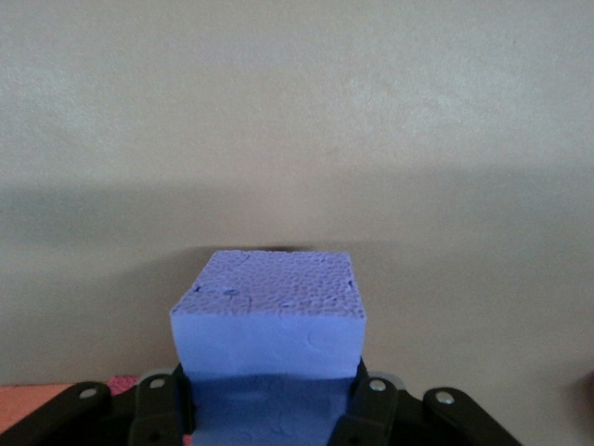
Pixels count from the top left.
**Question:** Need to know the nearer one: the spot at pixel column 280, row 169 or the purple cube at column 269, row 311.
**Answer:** the purple cube at column 269, row 311

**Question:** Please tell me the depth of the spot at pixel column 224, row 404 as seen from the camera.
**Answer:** 12.2 centimeters

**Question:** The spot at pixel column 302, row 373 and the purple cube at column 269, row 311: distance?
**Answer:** 2.4 centimeters

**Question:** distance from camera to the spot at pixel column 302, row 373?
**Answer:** 11.7 centimeters

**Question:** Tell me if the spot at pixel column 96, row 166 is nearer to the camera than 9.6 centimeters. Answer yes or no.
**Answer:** no

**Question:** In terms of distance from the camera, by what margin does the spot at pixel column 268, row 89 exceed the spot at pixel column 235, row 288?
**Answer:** 5.1 centimeters

